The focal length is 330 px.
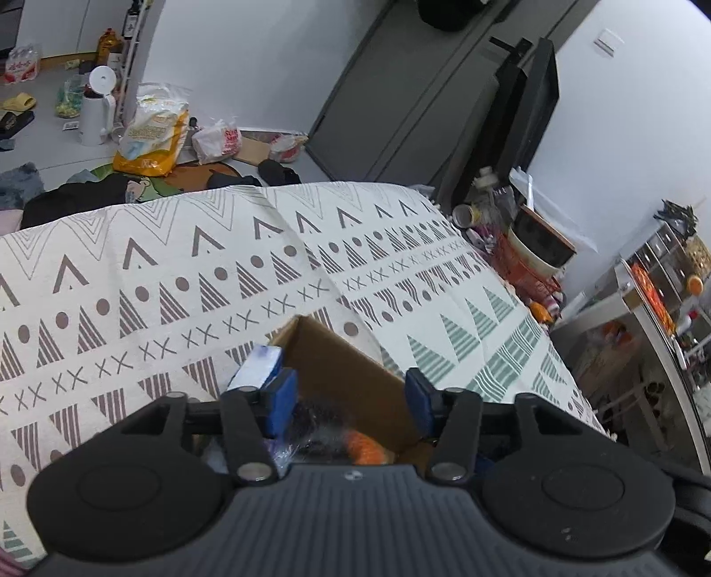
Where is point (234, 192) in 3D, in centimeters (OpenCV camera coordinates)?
(-15.7, -13.9, 41.1)

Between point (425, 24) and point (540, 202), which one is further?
point (425, 24)

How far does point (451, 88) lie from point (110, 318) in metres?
1.236

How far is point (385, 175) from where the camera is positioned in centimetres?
129.6

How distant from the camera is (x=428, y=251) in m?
0.543

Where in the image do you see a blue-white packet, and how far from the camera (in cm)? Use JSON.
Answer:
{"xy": [258, 369], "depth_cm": 16.0}

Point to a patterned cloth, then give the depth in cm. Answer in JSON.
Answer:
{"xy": [178, 289], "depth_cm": 29.1}

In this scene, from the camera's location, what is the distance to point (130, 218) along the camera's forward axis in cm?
29.8

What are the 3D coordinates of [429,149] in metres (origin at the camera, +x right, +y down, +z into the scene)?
(0.292, -0.553, 1.136)

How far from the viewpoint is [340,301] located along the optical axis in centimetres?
36.2

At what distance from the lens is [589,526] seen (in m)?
0.035

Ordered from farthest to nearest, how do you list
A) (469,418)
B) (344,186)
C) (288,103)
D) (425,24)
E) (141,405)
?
(288,103), (425,24), (344,186), (141,405), (469,418)

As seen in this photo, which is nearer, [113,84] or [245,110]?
[113,84]

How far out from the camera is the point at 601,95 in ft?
2.156

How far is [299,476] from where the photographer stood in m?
0.058

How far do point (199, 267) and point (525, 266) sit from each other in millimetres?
579

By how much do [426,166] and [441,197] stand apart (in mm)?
487

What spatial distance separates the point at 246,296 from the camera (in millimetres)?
326

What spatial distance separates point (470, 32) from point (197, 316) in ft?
4.191

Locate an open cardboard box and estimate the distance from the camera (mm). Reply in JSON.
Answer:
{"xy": [347, 369], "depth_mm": 246}
